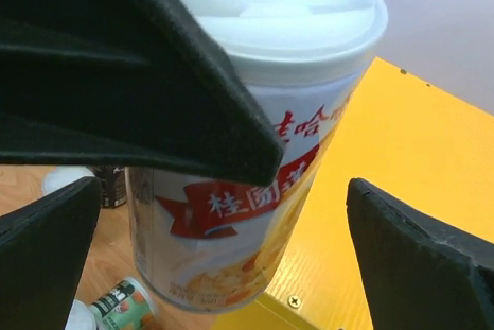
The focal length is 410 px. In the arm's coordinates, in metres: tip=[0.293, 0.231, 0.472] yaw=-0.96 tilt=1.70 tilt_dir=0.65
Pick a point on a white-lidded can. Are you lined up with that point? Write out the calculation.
White-lidded can: at (298, 17)
Where the gripper would land if lowered vertically: (221, 188)
Gap right in the picture ≈ -0.001 m
Gap up in the picture ≈ -0.017 m (measured in the arm's xy plane; from this camera angle, the point appears above the landing spot)
Picture right, in the arm's axes = (cos(yaw), sin(yaw)) = (cos(-0.96), sin(-0.96)) = (0.574, -0.819)
Picture up, in the arm's axes = (-sin(yaw), cos(yaw)) = (0.819, 0.574)
Move = gap right × picture right + gap up × picture up = -0.001 × (0.574, -0.819) + (-0.017) × (0.819, 0.574) = (-0.014, -0.009) m
Goal = tip + move = (0.293, 0.231) + (-0.014, -0.009) = (0.279, 0.222) m
Length of the move = √((-0.014)² + (-0.009)²) = 0.017 m
Lined up (within 0.02 m)? 0.017 < 0.02, so yes
